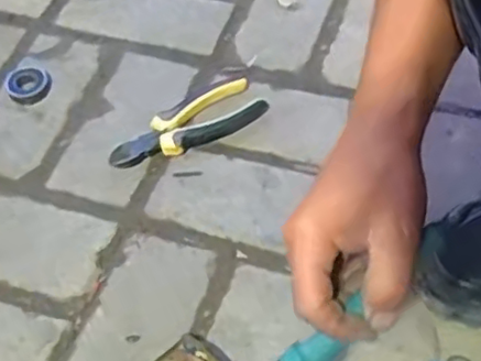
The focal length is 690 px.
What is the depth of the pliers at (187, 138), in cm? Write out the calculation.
Edges: (109, 162), (248, 86)
Actual size across the view ≈ 15.3 cm
Size in pixels = √((248 - 109)² + (162 - 86)²) = 158 px
Depth = focal length · actual size / size in pixels = 690 · 15.3 / 158 = 66.8 cm
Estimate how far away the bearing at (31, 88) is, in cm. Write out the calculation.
Edges: (4, 85), (51, 85)
Actual size across the view ≈ 4.7 cm
Size in pixels = 51 - 4 = 47 px
Depth = focal length · actual size / size in pixels = 690 · 4.7 / 47 = 69.0 cm
